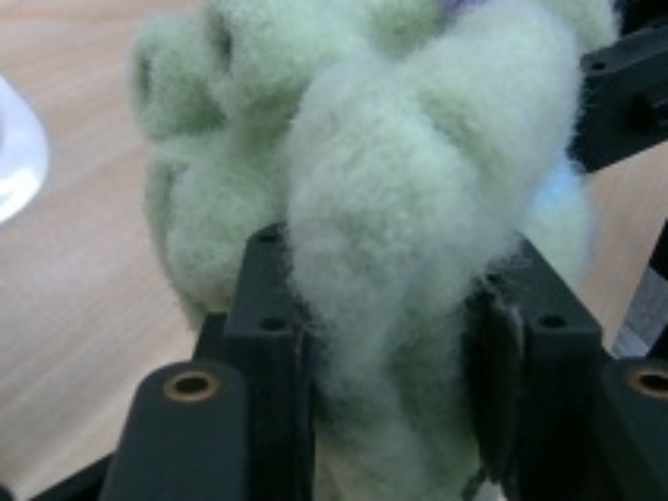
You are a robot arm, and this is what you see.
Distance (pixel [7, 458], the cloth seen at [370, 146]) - 6 in
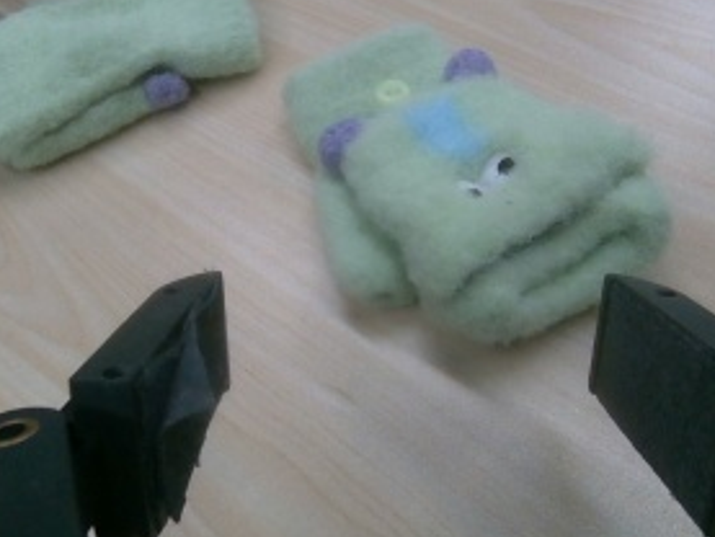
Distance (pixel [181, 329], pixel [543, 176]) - 4 in
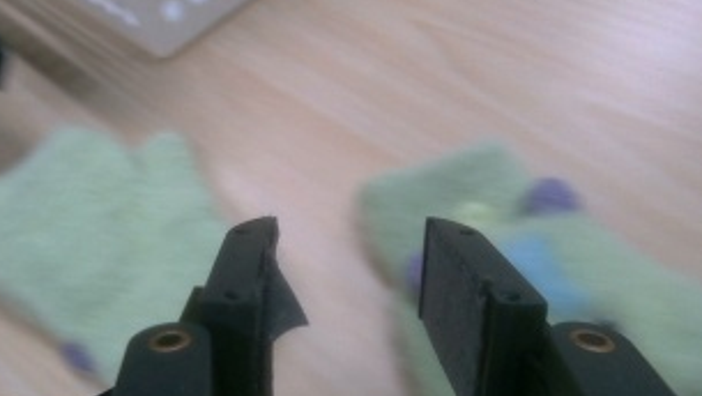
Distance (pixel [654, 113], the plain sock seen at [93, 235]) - 8 in
